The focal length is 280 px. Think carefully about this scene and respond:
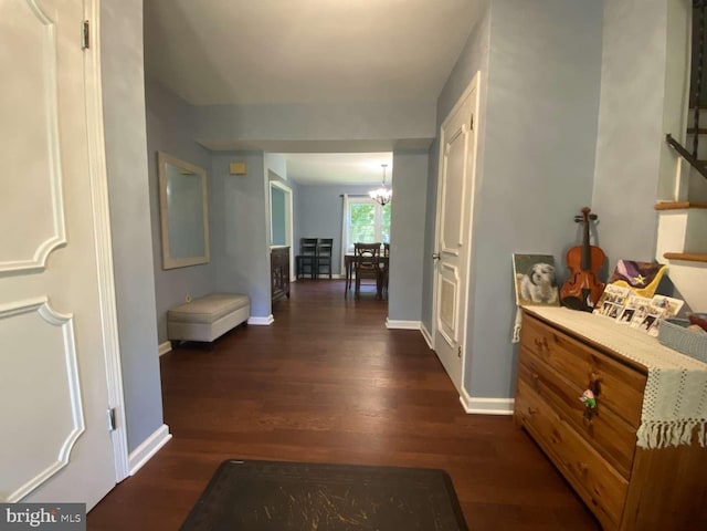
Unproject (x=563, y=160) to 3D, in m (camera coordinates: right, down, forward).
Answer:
(1.18, -0.58, 1.57)

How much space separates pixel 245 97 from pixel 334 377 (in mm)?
2624

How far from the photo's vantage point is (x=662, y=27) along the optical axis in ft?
3.93

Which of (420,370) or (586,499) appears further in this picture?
(420,370)

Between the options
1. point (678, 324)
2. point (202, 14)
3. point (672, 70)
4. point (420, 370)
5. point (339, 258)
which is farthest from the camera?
point (339, 258)

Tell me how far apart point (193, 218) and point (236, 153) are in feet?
2.87

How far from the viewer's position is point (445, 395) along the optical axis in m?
1.90

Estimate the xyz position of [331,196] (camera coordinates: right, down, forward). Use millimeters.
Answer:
(-541, -1735, 7070)

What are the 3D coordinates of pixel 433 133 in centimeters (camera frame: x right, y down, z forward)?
(76, -126, 268)

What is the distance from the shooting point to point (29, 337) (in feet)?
2.86

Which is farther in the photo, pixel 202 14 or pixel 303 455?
pixel 202 14

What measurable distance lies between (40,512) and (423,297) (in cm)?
293

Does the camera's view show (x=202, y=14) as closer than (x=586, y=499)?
No

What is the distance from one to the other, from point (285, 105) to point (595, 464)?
3.23 metres

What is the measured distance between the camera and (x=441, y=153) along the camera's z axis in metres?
2.46

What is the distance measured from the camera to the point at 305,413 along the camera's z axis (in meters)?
1.68

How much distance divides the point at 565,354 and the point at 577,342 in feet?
0.31

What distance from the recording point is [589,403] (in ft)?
3.36

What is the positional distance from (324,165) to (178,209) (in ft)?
9.75

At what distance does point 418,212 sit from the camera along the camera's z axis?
10.3 ft

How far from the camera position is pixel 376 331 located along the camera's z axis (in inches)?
124

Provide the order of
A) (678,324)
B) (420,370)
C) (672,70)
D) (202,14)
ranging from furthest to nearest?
1. (420,370)
2. (202,14)
3. (672,70)
4. (678,324)

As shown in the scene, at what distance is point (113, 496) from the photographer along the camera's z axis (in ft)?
3.75
